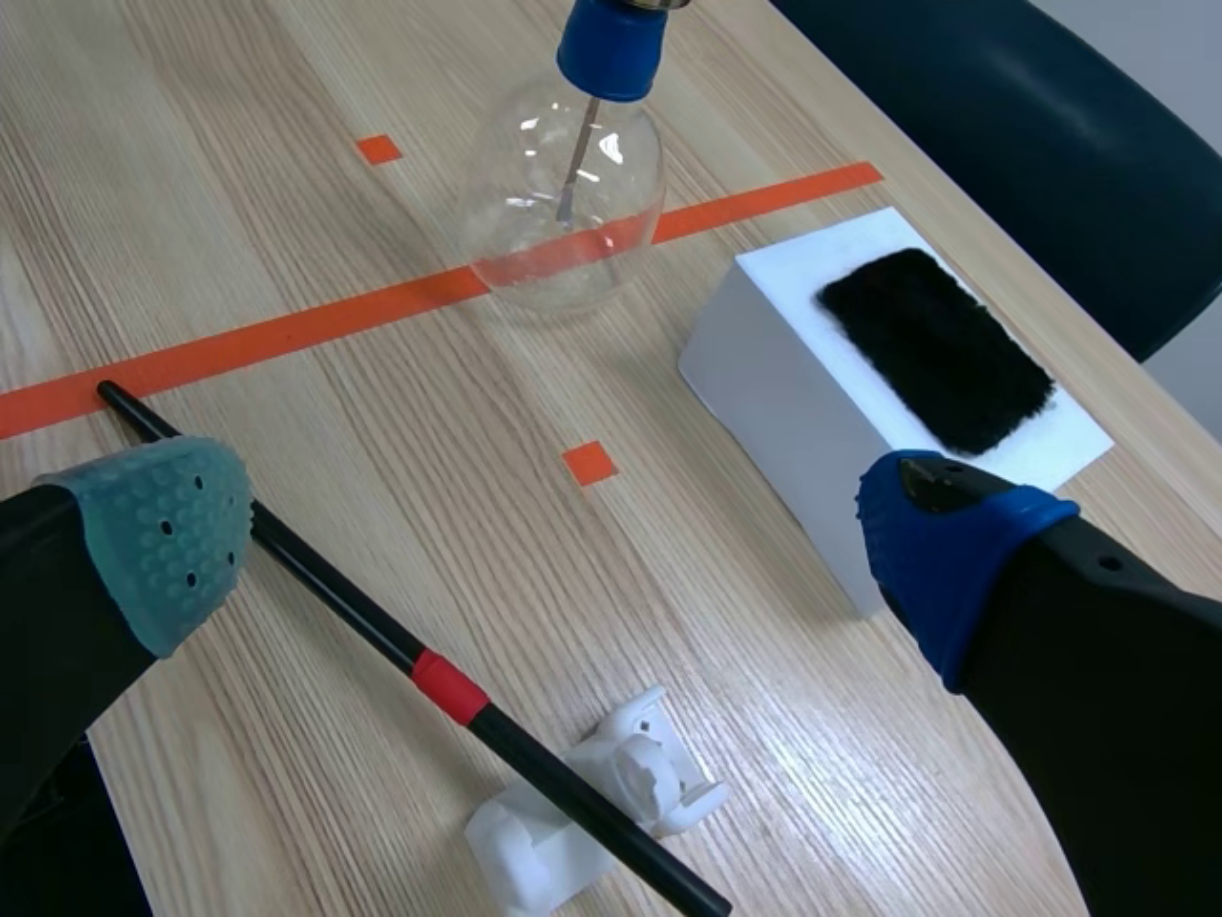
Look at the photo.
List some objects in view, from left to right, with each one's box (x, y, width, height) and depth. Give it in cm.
black rod: [97, 380, 634, 537], 24.2 cm
clear glass bulb: [460, 71, 204, 244], 32.0 cm
white plastic holder: [464, 686, 263, 231], 23.3 cm
white box: [680, 208, 431, 407], 33.4 cm
dark blue chair: [773, 0, 449, 361], 54.9 cm
black fur patch: [817, 248, 237, 209], 32.3 cm

